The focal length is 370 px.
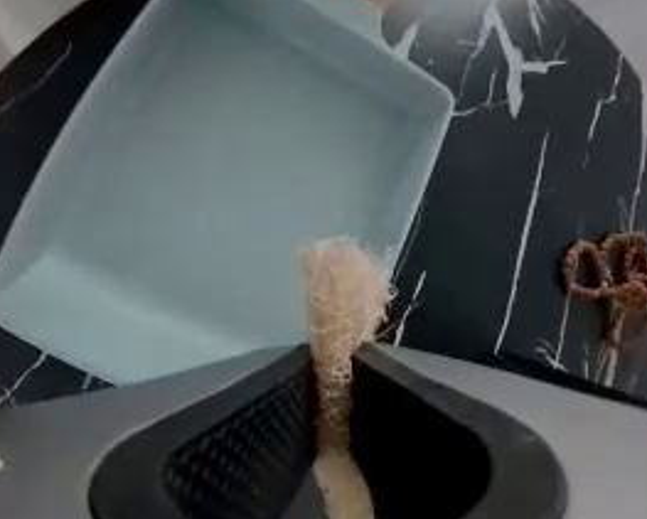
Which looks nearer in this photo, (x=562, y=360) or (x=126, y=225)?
(x=126, y=225)

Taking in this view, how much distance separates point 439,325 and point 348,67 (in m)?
0.18

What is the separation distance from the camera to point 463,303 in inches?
10.05

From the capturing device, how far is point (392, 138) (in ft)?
0.70

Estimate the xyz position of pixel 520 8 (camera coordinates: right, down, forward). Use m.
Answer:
(0.169, -0.204, 0.242)

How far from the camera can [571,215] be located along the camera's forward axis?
0.28m

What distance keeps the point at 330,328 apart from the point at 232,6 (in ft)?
0.56

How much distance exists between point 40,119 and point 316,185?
15.5 centimetres

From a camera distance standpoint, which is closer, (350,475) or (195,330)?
(350,475)

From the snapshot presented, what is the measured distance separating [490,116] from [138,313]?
26.1 centimetres

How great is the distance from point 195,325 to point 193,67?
0.456ft

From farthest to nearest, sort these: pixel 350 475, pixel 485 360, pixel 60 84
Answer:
pixel 485 360
pixel 60 84
pixel 350 475

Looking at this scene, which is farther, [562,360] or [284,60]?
[562,360]

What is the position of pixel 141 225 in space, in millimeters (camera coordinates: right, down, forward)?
(-94, -15, 182)

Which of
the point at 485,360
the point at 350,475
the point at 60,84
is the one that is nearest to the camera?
the point at 350,475

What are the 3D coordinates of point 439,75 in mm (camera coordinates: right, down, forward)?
(80, -123, 225)

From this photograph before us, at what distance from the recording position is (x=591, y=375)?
32.2 centimetres

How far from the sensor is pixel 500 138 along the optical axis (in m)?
0.25

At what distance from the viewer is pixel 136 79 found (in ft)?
0.54

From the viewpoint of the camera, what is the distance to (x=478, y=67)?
0.23 meters

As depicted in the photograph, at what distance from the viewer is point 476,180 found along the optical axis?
245mm

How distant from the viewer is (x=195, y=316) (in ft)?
0.65
